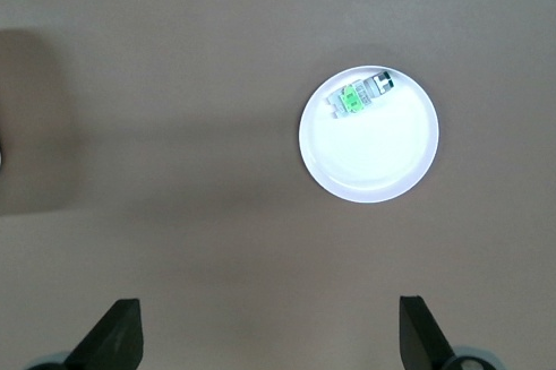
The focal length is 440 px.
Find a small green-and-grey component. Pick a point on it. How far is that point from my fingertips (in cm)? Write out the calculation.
Where the fingertips would meet: at (270, 306), depth ~ 16.4 cm
Small green-and-grey component: at (353, 99), depth ~ 55.8 cm
Ahead = object depth - fingertip depth = 55.8 - 16.4 = 39.4 cm
Right of the fingertips ~ 8.0 cm
Down from the fingertips ~ -12.0 cm
Distance = sqrt(ahead**2 + right**2 + down**2) = sqrt(39.4**2 + 8.0**2 + (-12.0)**2) = 42.0 cm
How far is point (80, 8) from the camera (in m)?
0.57
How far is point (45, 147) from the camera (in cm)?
61.2
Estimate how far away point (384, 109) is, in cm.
58.9
